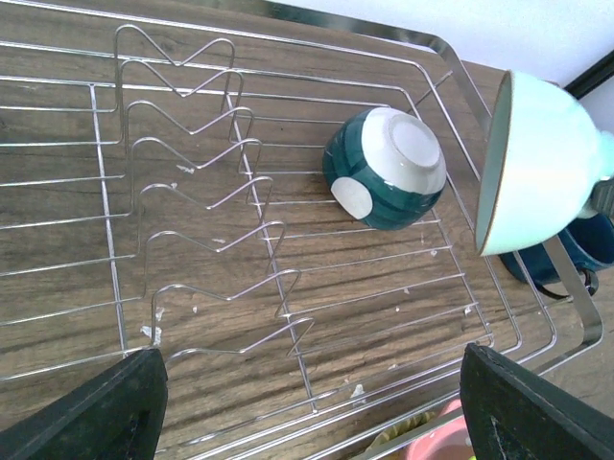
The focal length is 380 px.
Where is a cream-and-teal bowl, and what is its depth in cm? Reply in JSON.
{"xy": [382, 162], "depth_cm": 30.7}
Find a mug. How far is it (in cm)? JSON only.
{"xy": [587, 239], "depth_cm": 42.3}
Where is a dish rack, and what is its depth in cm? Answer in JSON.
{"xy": [174, 222], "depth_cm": 29.7}
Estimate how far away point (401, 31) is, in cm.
35.0
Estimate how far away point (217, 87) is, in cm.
37.6
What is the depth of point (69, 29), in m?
0.335
